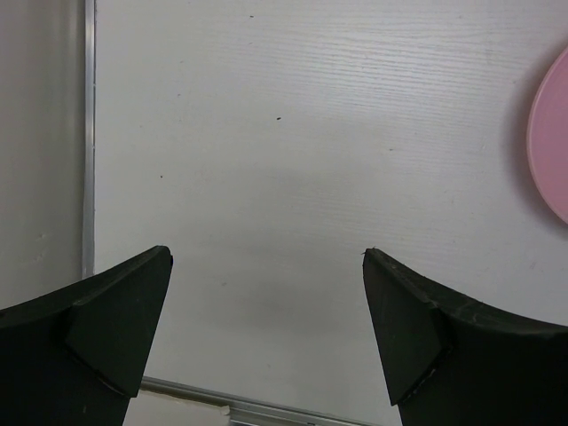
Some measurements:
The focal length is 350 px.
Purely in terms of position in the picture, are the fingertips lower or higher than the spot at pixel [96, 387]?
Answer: higher
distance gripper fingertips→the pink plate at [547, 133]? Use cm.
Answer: 29.2
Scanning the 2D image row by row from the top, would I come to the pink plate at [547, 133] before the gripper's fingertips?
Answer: yes
